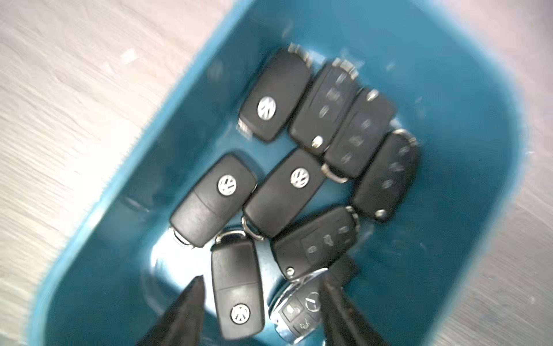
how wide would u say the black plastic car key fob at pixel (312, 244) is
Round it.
Approx. 0.03 m.
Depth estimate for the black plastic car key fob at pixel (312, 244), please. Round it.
Approx. 0.13 m.
